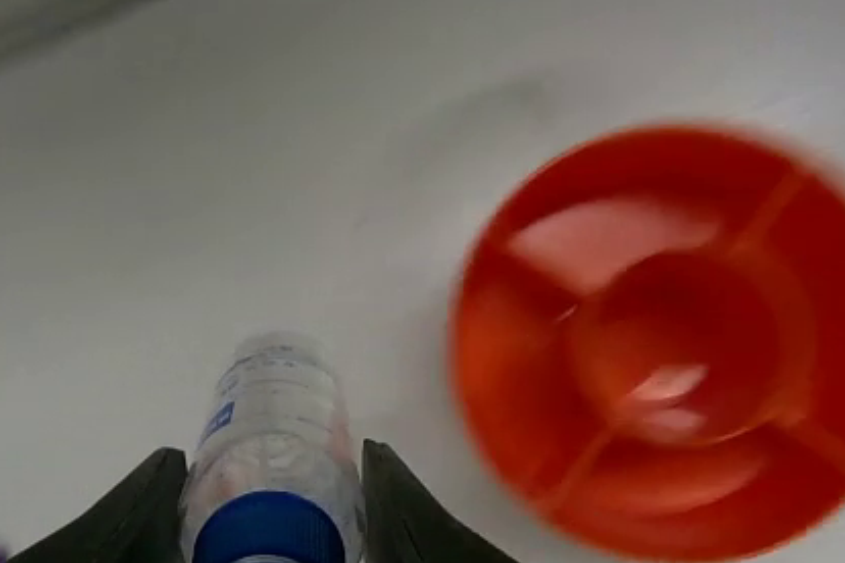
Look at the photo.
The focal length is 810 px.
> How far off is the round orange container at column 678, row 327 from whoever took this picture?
Approx. 26.2 centimeters
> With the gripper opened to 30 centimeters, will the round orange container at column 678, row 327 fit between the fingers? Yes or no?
Yes
